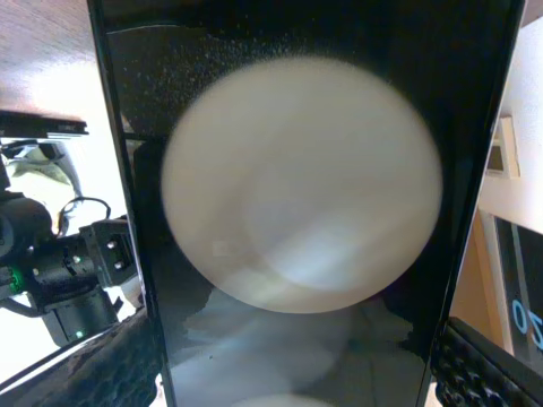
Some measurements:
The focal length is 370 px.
Out of point 514,111 and point 449,94, which is closer in? -> point 449,94
Estimate how far from the lens point 540,213 is. In meters, please. -> 0.636 m
Please determine how far apart the phone at 303,192 and point 377,112 are. In meters, please. -> 0.022 m
Where along the depth axis is the phone at 303,192, counting from the camera (meters)? -> 0.077 m
Less than 0.03 m from the camera: is that where point 377,112 is? (Y/N) -> N
How far is point 25,124 from me, looking through this camera (meters)? -> 0.492 m
I need to know if point 514,318 is closer than 2.1 m to the camera. (Y/N) -> Y
